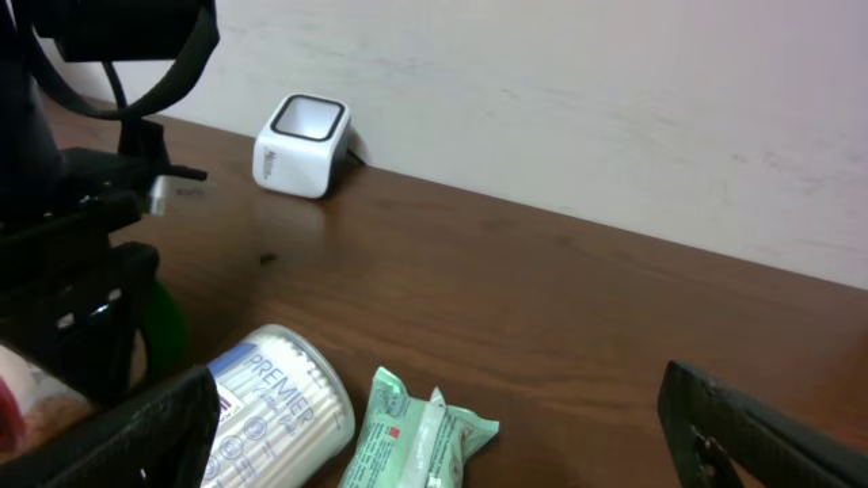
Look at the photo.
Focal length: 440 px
Input: Do your fingertips sit right of the white cube scanner? Answer yes or no.
Output: Yes
Input: Compared to the white cube scanner, is the long green plastic packet down or up on screen?
Output: Down
Input: i'm wondering: would 20 cm forward take the fingertips past the white cube scanner? Answer yes or no.
Output: No
Input: The long green plastic packet is fixed. To meet it, should the white cube scanner go farther from the camera or closer to the camera? Reply with one of those two words.
Output: Closer
